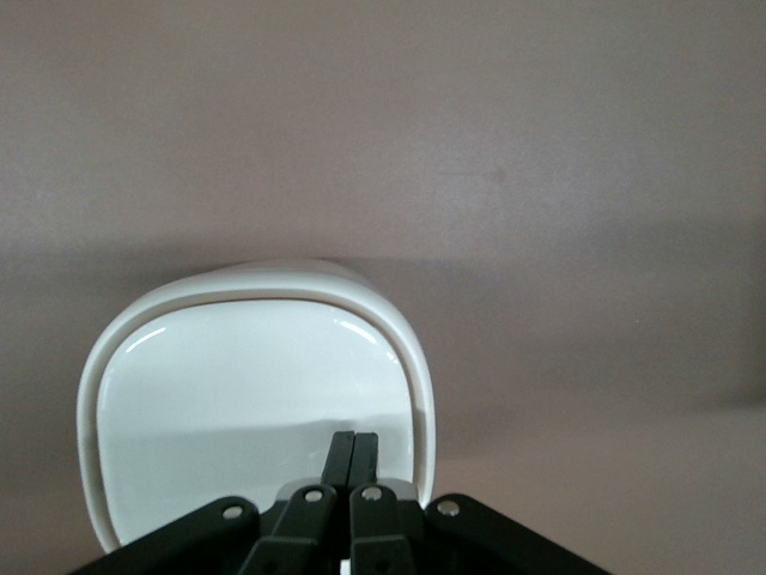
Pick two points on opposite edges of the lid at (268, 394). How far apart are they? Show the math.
True size ≈ 12.7 cm
Endpoints: (78, 422), (426, 371)
Size in the image = √((426 - 78)² + (422 - 371)²) = 352 px
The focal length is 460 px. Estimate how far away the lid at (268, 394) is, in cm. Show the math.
Distance = focal length × true size / size in the image = 460 × 12.7 / 352 = 16.6 cm
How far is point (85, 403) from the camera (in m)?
0.164
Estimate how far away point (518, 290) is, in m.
0.314
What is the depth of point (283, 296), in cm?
16.9
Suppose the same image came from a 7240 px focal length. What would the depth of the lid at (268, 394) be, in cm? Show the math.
Distance = focal length × true size / size in the image = 7240 × 12.7 / 352 = 261.2 cm
